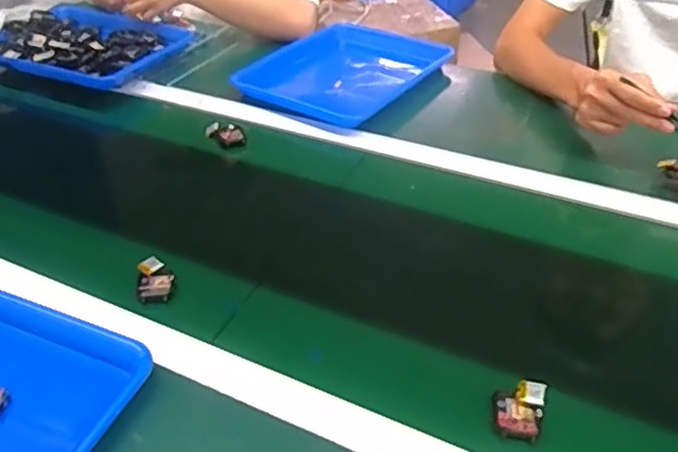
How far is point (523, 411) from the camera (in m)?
0.540
